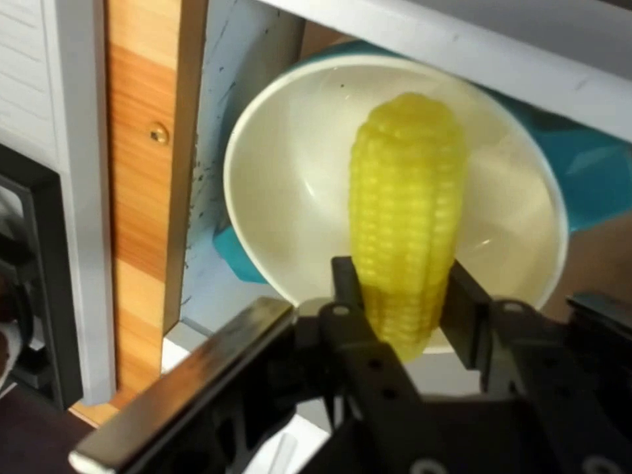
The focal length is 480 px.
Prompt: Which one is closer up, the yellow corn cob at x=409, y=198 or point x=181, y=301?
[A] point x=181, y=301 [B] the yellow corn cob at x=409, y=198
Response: B

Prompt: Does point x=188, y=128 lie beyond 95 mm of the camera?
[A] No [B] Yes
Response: B

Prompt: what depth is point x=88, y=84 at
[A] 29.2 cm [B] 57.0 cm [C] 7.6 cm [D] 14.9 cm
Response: D

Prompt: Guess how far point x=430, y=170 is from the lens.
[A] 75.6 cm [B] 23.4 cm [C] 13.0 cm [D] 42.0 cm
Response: C

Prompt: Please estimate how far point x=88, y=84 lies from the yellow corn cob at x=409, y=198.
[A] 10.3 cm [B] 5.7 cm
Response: A

